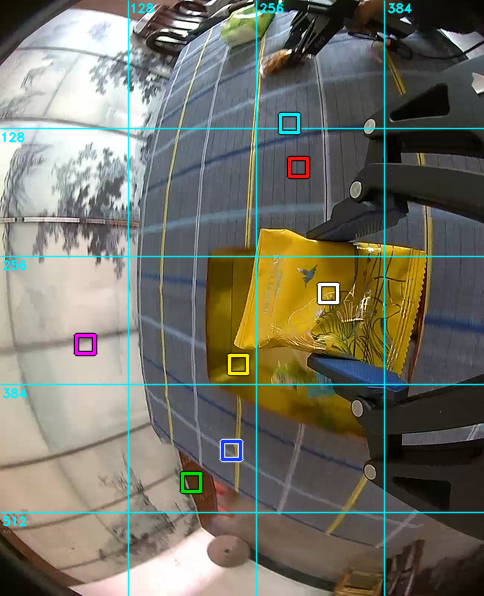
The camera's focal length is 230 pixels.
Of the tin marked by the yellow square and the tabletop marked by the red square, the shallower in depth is the tabletop.
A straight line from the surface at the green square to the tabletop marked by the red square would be 1.81 metres long.
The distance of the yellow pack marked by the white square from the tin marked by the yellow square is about 0.25 metres.
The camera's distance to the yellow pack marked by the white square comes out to 0.10 metres.
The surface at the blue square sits 0.35 metres from the camera.
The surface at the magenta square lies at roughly 0.76 metres from the camera.
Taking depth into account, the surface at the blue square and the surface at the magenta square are 0.79 metres apart.
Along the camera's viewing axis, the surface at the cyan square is 0.24 metres out.
